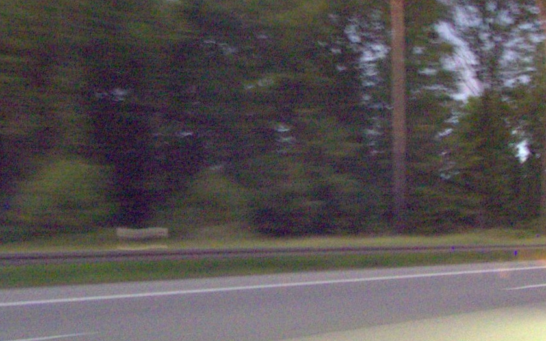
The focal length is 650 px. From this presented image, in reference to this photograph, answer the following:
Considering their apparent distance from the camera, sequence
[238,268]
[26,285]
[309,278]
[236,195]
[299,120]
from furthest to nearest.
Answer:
1. [299,120]
2. [236,195]
3. [238,268]
4. [309,278]
5. [26,285]

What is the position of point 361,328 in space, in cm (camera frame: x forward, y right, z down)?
(913, 127, 220)

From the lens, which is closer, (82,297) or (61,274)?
(82,297)

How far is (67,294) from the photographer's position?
1330cm

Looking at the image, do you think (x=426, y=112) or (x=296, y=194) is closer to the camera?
(x=296, y=194)

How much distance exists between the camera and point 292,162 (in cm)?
4098

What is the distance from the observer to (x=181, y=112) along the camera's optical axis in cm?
4869

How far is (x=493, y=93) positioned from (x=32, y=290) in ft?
192

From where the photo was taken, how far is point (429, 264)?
25100 millimetres

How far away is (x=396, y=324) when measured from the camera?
31.3ft

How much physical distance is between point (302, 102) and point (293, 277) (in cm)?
3051

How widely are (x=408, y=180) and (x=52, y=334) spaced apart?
56.0m

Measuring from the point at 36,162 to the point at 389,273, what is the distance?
64.3 feet

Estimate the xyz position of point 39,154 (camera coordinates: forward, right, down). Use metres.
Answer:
(33.02, -11.88, -0.77)

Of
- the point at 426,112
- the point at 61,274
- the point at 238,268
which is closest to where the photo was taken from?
the point at 61,274

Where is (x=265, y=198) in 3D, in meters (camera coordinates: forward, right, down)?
(40.23, -0.45, 1.69)

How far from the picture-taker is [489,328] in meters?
9.30

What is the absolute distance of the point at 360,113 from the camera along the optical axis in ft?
219

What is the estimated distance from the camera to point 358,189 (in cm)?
5278

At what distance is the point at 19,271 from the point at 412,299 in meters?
9.72

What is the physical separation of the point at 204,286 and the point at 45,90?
2611 centimetres

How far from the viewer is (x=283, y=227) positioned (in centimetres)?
4151

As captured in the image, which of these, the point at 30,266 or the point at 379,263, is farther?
the point at 379,263
